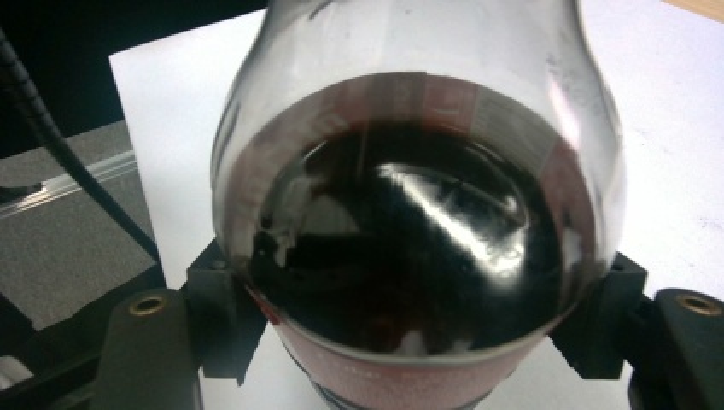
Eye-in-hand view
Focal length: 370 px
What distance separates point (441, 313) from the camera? roughly 6.4 centimeters
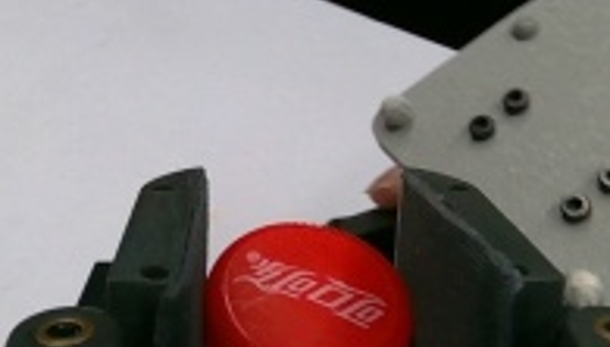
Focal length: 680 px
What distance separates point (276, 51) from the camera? roughly 49.8 centimeters
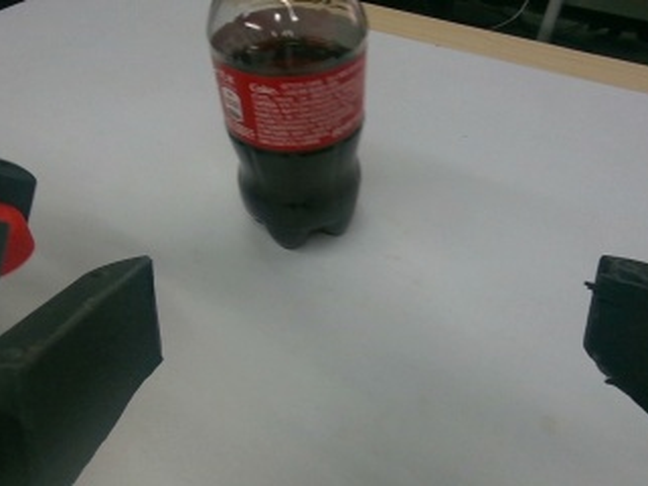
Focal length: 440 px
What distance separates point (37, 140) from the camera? roughly 30.6 centimeters
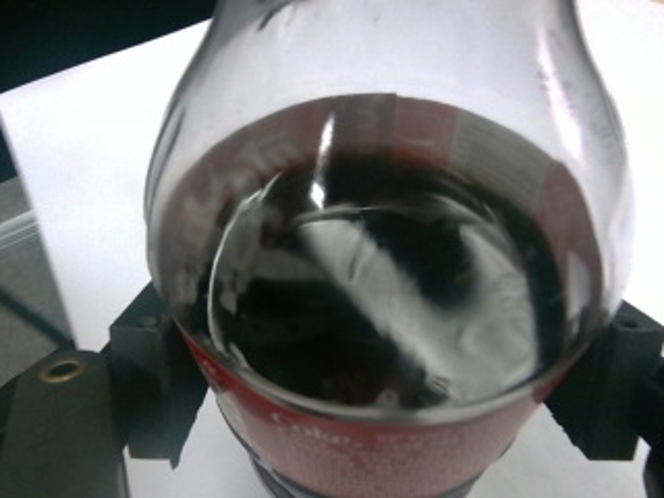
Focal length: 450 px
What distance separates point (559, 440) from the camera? roughly 17.1 centimeters
